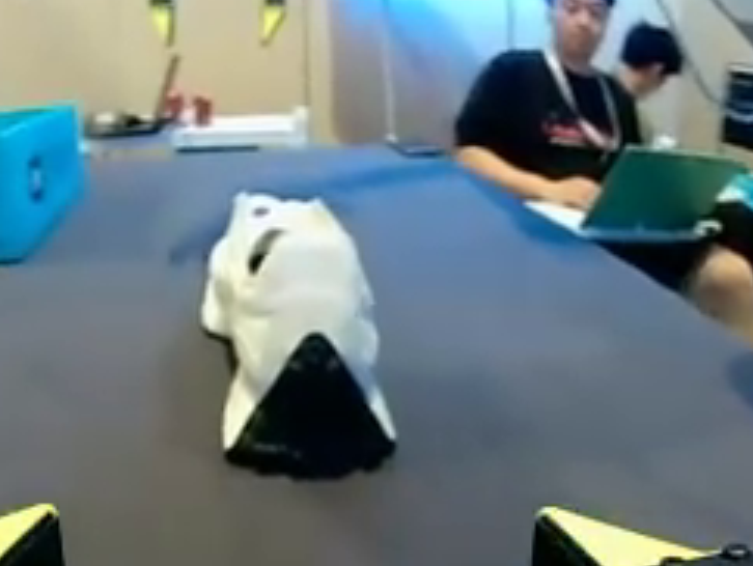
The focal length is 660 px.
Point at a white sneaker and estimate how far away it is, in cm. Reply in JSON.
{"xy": [290, 303], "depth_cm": 31.6}
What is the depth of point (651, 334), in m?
0.473
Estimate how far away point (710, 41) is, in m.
2.253
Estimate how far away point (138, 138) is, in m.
2.023
